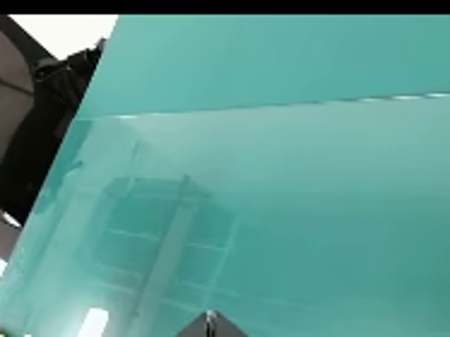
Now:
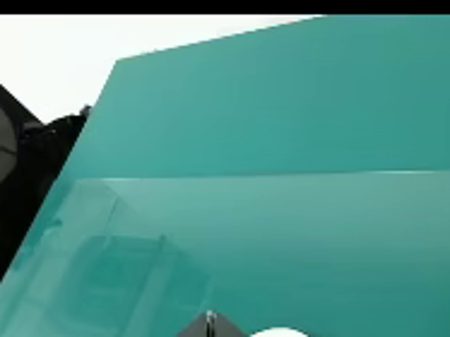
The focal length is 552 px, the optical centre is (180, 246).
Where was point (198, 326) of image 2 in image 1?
on the gripper
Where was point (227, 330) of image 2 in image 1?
on the gripper
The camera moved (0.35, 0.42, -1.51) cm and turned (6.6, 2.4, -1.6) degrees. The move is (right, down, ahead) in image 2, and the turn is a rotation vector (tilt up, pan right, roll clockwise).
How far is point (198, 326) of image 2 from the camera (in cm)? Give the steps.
Match in image 1: it moves with the camera, so can't triangulate
Estimated depth ≈ 15.6 cm
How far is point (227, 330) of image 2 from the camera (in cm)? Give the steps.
Match in image 1: it moves with the camera, so can't triangulate
Estimated depth ≈ 15.3 cm
